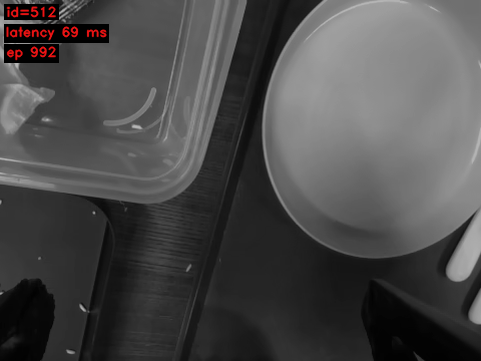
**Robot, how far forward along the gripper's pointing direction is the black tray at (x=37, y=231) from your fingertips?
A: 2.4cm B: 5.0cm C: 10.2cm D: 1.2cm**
C

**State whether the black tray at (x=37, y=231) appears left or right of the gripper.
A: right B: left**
B

